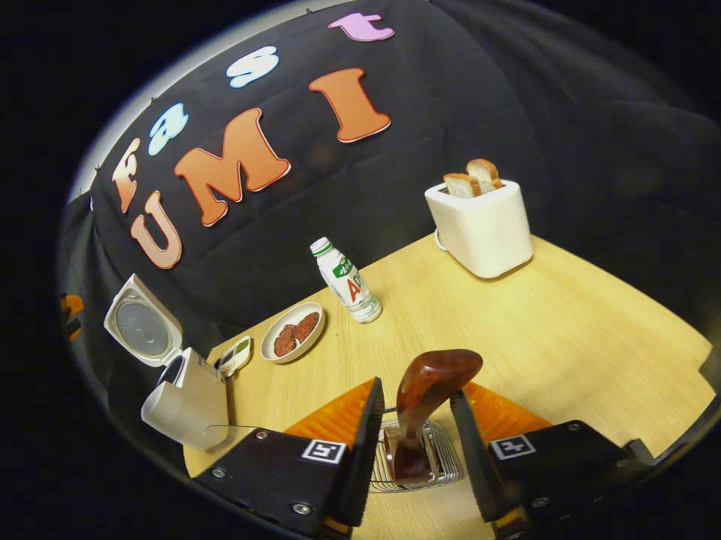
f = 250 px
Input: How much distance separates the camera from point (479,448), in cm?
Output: 6 centimeters
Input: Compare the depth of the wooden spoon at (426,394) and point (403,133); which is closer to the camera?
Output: the wooden spoon at (426,394)
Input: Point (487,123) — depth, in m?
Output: 0.55 meters
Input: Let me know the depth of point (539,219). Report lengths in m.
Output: 0.67 meters
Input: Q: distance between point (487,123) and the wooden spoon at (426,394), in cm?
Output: 82 centimeters
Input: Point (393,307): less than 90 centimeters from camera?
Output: yes
